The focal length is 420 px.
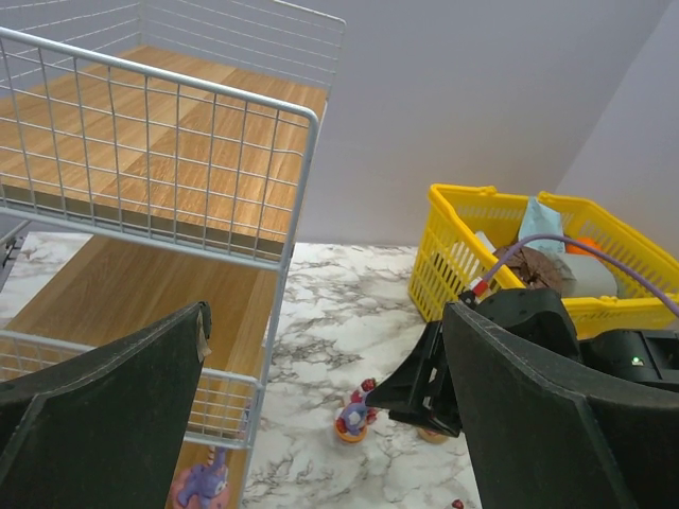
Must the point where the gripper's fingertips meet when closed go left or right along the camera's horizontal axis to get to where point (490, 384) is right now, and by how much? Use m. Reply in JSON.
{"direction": "right", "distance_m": 0.043}

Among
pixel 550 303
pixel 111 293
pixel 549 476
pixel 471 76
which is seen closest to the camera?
pixel 549 476

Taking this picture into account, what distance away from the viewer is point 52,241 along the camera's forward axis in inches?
29.23

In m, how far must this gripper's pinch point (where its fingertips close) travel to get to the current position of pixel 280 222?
0.081

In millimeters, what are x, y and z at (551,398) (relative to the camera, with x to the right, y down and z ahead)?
(37, 24, 73)

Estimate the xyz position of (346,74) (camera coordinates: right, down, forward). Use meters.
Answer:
(0.007, -0.333, 0.746)

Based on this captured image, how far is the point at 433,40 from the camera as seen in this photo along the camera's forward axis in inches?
29.44

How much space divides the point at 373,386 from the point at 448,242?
11.46 inches

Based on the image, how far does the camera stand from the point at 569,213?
0.930m

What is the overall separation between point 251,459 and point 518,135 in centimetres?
83.9

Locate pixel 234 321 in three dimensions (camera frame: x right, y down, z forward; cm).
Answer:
(-9.6, 5.6, 37.0)

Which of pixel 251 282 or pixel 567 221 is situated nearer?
pixel 251 282

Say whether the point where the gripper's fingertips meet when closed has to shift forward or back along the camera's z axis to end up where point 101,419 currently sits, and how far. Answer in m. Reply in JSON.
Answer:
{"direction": "back", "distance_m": 0.065}

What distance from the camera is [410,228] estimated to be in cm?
101.5

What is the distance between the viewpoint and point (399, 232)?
3.334 feet

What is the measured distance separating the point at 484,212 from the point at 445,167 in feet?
0.522

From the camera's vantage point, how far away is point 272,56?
419 mm

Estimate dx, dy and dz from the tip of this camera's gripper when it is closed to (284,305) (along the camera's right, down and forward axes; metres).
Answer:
(-0.099, 0.066, 0.614)

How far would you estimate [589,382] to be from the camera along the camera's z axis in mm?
77

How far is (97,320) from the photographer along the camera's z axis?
33.5cm

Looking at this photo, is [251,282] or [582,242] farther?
[582,242]

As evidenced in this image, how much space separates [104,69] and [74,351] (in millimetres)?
222

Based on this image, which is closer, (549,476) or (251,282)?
(549,476)

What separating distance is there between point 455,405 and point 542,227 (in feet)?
1.658

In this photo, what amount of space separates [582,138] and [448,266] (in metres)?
0.545

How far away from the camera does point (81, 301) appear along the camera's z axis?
0.347m

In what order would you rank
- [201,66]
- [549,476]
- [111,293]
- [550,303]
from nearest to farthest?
[549,476], [550,303], [111,293], [201,66]
